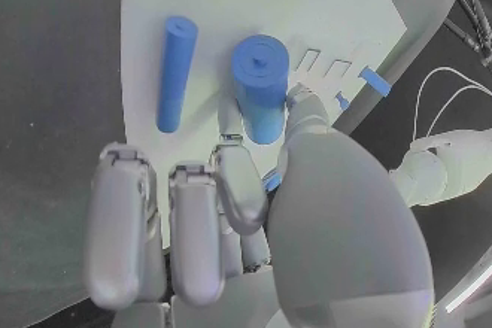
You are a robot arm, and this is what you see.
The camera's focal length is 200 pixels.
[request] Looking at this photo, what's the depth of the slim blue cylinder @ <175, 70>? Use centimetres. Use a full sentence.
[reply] In this image, the depth of the slim blue cylinder @ <175, 70> is roughly 7.6 centimetres.
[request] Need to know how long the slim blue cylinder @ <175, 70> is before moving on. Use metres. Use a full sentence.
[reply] Judging from the image, the slim blue cylinder @ <175, 70> is about 0.047 metres long.
